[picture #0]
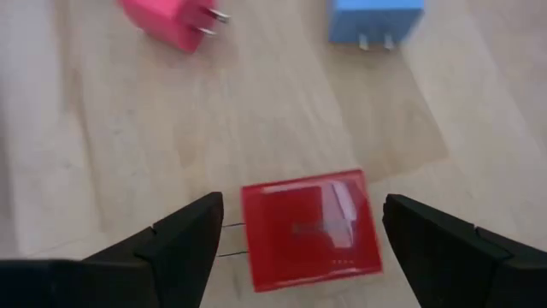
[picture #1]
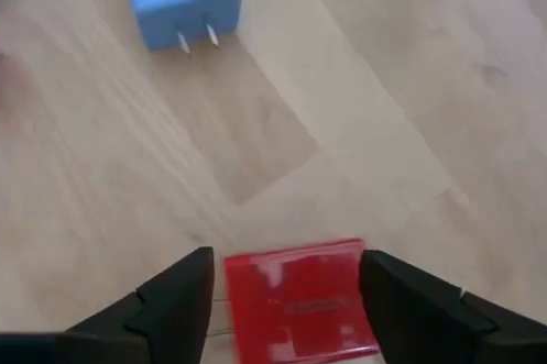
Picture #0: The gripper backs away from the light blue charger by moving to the left.
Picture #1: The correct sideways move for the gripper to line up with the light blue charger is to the left.
